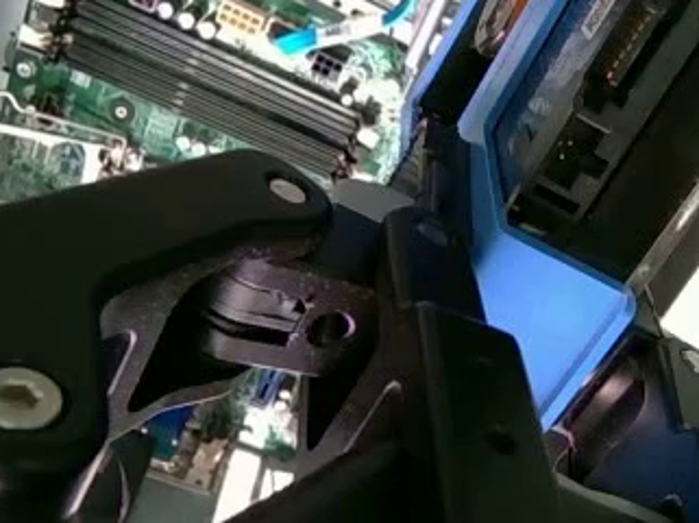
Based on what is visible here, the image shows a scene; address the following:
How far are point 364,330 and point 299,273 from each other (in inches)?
0.51

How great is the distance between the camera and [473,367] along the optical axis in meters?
0.09

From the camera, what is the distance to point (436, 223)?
0.388ft

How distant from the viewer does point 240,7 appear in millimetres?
375

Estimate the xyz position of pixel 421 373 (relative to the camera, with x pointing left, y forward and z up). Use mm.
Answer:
(-7, 86, -11)

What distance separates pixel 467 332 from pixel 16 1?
14.46 inches

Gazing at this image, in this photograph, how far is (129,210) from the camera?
9.4cm

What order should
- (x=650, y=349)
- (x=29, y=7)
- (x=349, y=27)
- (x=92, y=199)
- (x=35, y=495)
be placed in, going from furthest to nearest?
(x=29, y=7)
(x=349, y=27)
(x=650, y=349)
(x=92, y=199)
(x=35, y=495)

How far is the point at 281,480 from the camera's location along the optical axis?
49.3 cm

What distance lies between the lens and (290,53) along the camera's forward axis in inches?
13.85

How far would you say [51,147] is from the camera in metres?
0.43

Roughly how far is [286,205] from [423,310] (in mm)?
23

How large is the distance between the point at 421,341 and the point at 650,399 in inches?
1.71

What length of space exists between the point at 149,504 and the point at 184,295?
37.5cm

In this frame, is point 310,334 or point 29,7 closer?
point 310,334

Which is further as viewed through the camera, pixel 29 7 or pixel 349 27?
pixel 29 7

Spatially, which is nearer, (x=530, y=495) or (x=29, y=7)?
(x=530, y=495)

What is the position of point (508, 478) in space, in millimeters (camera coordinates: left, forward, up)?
(-14, 76, -19)

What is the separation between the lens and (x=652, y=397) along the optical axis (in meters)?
0.12

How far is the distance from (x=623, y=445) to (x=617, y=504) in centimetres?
2.8

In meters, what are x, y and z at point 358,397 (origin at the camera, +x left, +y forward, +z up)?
(-0.001, 0.103, -0.016)

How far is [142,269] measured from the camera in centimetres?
8.7

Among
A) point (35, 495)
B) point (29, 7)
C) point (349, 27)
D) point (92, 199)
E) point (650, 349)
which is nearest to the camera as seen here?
point (35, 495)
